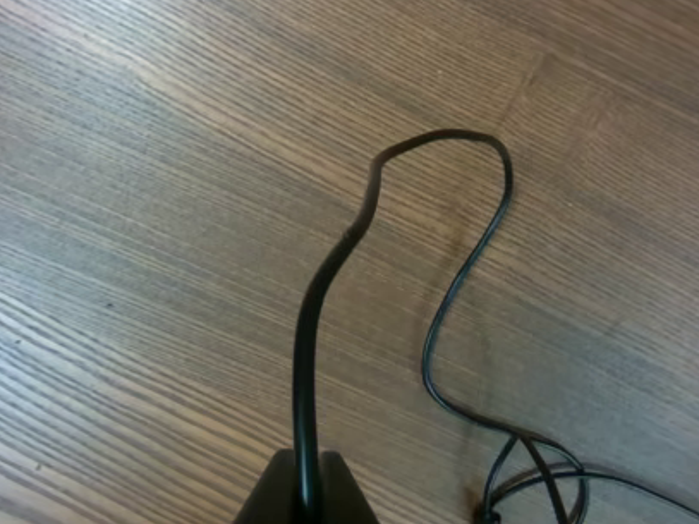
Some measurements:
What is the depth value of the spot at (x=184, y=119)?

25.7 cm.

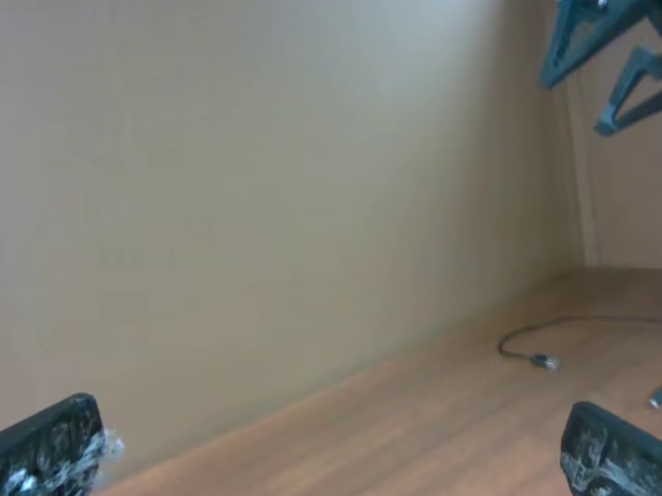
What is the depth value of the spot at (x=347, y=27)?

72.5 cm.

